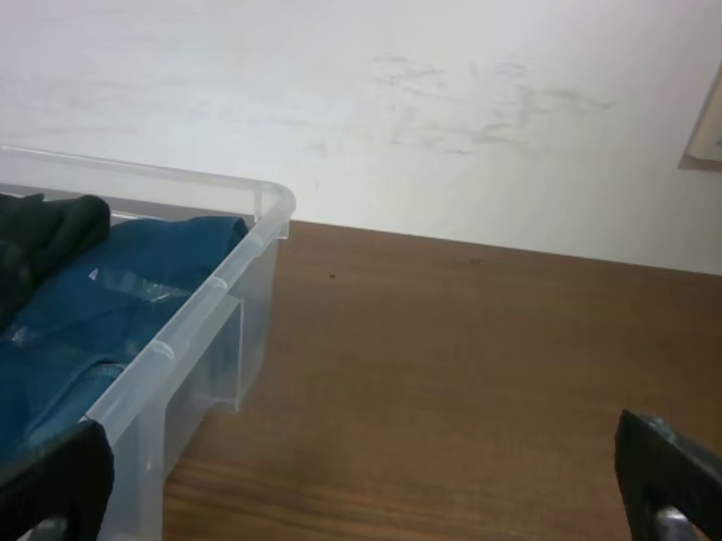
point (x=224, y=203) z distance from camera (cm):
34.8
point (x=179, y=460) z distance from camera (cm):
29.6
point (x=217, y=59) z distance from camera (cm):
55.5
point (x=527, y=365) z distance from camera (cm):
42.5
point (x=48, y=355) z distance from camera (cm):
23.2
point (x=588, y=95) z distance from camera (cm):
55.2
